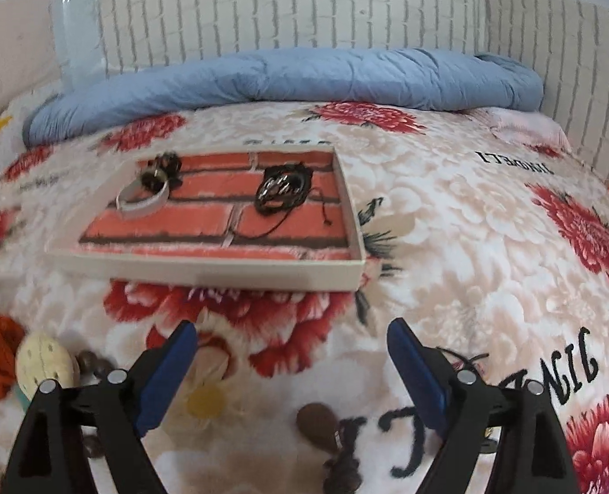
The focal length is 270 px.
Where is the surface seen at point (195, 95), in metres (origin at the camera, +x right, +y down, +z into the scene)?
(-0.309, -0.436, 0.655)

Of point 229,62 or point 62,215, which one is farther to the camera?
point 229,62

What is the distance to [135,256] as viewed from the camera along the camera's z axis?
7.85 inches

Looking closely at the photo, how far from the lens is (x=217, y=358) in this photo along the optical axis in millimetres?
178

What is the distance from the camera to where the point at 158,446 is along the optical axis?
12.2 centimetres

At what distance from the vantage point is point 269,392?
0.162 meters

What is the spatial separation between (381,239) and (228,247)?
0.156 m

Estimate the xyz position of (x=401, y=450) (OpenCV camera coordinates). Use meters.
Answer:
(0.062, 0.127, 0.128)

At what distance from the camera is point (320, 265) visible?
0.202 meters

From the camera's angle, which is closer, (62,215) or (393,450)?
(393,450)

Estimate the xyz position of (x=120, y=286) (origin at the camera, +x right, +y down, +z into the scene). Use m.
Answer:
(-0.177, 0.039, 0.220)

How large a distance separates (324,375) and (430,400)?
4.47 inches

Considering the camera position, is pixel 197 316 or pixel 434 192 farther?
pixel 434 192

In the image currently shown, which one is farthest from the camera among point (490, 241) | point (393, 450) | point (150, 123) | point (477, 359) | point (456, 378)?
point (150, 123)

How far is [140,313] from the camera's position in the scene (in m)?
0.200

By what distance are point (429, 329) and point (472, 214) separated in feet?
0.619

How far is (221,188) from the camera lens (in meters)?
0.340

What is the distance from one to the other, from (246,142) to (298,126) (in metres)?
0.122

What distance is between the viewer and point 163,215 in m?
0.296

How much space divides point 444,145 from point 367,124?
0.553 ft

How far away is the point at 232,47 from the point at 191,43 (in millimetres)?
185

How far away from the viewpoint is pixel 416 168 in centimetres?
38.4

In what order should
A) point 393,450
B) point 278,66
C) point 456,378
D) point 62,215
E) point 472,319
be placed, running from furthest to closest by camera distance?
1. point 278,66
2. point 62,215
3. point 472,319
4. point 393,450
5. point 456,378
